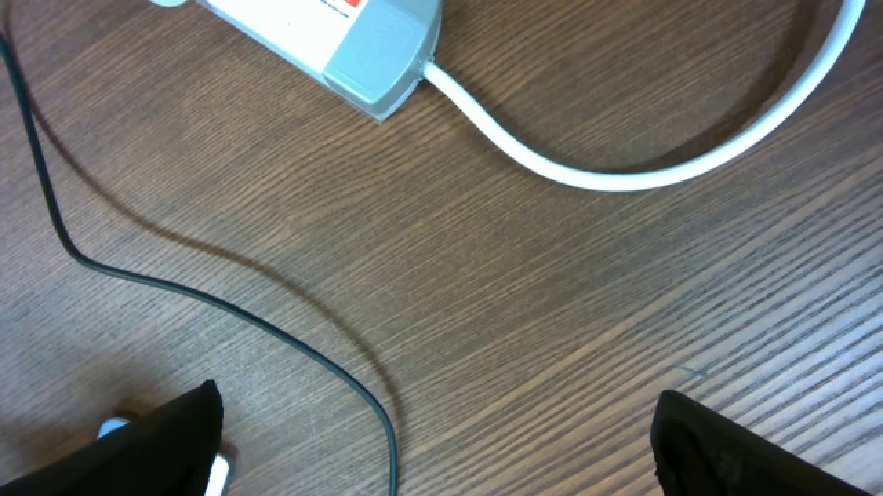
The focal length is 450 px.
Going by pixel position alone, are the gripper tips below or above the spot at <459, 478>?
Above

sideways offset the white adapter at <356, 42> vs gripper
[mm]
Left 36mm

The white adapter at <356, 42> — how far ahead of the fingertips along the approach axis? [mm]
145mm

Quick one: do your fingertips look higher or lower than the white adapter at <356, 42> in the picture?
Lower

